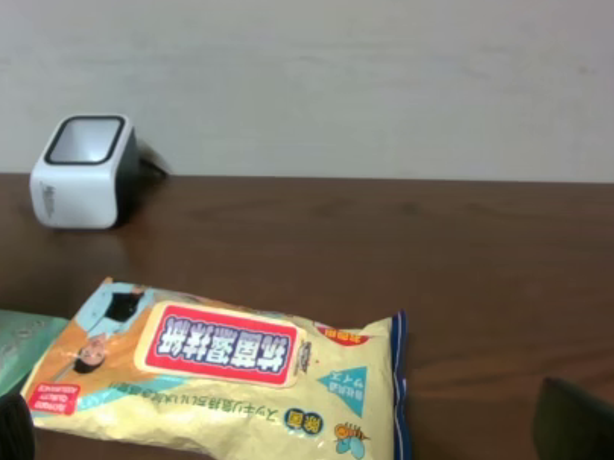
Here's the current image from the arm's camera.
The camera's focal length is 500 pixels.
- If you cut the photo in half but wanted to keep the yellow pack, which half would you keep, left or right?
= left
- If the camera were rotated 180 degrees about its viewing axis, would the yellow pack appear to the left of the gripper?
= no
